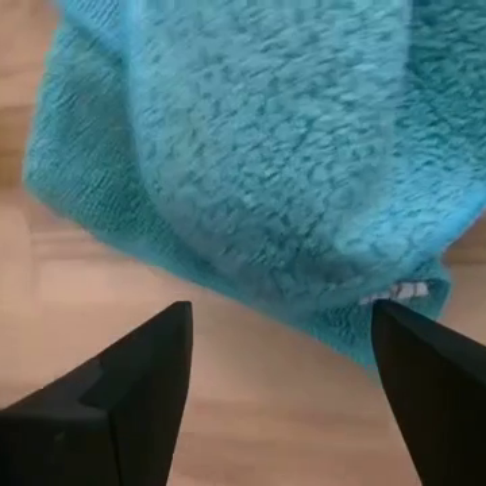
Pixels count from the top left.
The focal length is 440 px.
Looking at the image, how far left or right of the fingertips is the teal towel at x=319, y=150? Answer: Right: 0.6 cm
